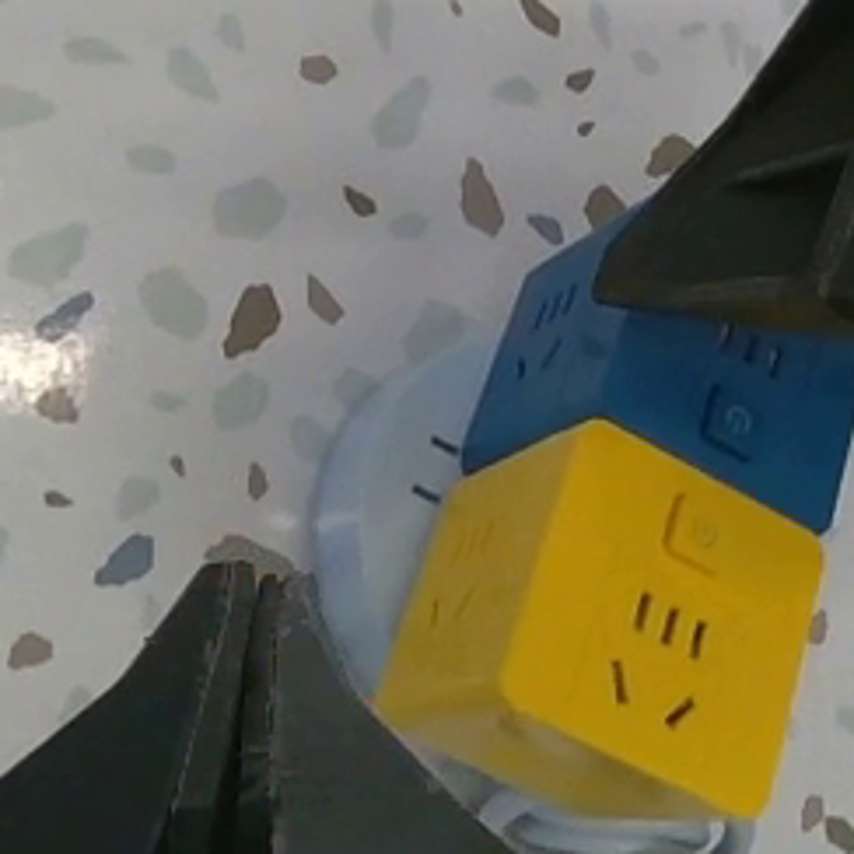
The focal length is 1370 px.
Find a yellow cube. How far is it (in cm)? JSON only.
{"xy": [600, 649], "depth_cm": 24.6}
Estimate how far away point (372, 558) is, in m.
0.330
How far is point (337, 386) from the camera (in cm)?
33.9
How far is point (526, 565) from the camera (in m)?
0.251
